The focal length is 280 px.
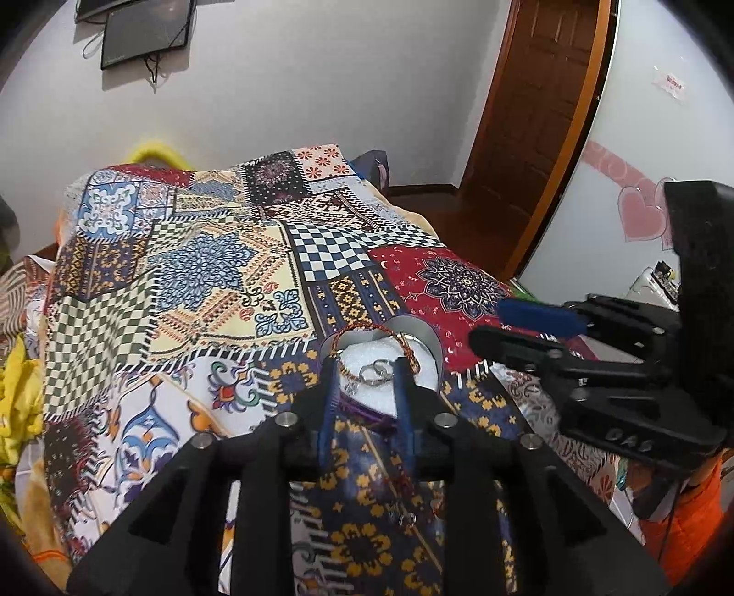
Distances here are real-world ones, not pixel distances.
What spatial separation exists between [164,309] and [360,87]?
148.1cm

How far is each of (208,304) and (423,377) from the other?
20.7cm

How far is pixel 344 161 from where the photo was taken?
2.285 feet

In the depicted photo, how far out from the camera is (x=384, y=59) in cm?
112.2

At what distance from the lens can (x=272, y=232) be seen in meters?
0.347

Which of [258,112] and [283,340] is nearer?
[283,340]

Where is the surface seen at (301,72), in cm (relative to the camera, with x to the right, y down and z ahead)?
(-31.6, -105.9, 99.5)

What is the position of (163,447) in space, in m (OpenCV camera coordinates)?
(-0.136, 0.101, 0.129)

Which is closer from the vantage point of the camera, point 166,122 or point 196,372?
point 196,372

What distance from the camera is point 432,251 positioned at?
1.278ft

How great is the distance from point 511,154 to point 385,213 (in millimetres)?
1547

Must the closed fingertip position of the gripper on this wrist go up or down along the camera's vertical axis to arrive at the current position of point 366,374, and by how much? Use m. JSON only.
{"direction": "down", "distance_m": 0.026}

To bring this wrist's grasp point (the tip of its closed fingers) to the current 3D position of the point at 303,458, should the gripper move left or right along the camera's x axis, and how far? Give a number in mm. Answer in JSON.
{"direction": "left", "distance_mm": 18}

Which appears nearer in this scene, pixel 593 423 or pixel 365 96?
pixel 593 423

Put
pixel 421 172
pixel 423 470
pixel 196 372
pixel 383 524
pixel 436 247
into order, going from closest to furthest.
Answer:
pixel 423 470
pixel 383 524
pixel 196 372
pixel 436 247
pixel 421 172

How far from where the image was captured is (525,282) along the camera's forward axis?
46.41 inches

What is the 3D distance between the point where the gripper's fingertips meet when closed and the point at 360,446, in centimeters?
9.6

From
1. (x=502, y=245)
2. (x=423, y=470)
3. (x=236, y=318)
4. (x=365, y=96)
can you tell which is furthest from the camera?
(x=502, y=245)

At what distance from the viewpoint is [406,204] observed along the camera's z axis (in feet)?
6.065

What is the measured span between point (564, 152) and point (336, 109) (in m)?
1.111

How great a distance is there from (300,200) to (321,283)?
1.186ft

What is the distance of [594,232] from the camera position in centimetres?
81.4

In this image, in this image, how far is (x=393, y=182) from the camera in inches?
71.41

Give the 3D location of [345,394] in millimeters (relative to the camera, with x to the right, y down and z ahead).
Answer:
(-16, 69, 189)

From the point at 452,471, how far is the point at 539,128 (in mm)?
1933

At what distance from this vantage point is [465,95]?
1.520 m

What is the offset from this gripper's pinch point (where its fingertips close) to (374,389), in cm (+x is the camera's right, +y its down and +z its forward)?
(0.4, 3.5, 7.1)
